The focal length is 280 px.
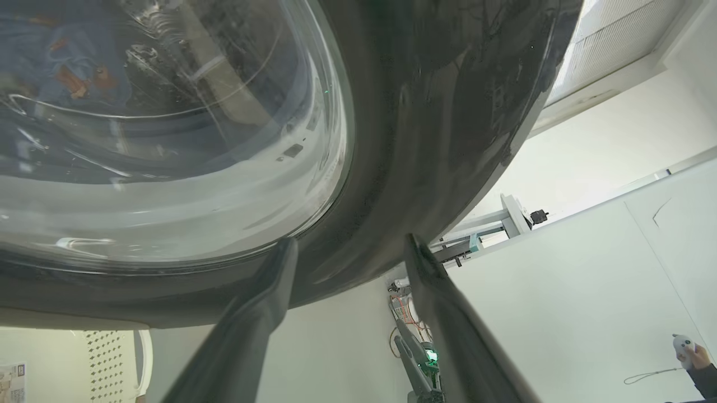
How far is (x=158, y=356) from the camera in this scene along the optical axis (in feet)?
1.54

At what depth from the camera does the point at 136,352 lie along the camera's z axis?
35.6cm
